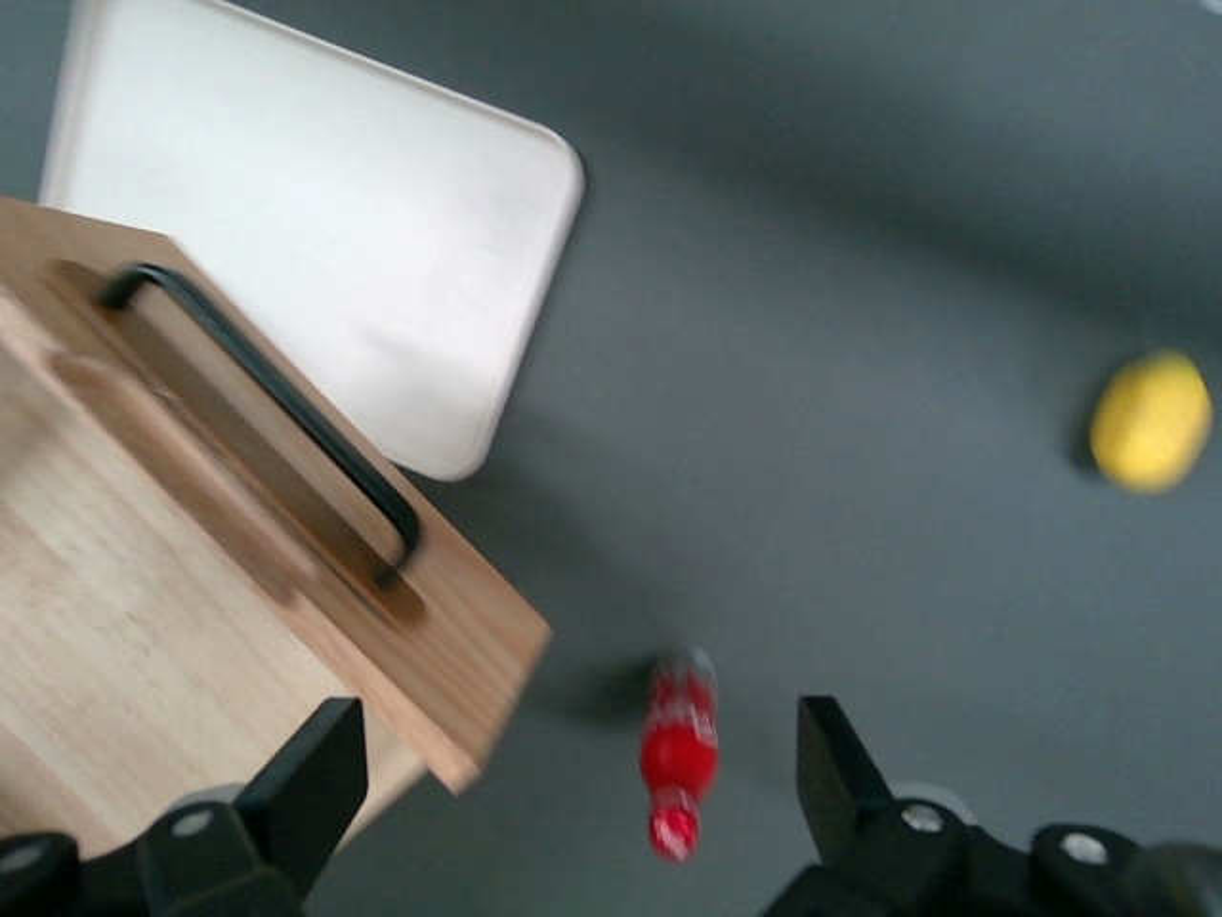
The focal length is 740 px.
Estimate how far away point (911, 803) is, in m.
0.097
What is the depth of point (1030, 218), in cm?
49.9
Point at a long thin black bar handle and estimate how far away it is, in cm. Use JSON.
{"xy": [117, 295], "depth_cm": 25.7}
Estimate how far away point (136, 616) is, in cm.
34.3
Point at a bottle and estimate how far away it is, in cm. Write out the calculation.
Pixel: (680, 725)
Edges: (640, 756), (716, 756)
Size in the image = 716 - 640 = 76 px
Real size ≈ 4.9 cm
Depth = focal length · real size / size in the image = 740 · 4.9 / 76 = 47.7 cm
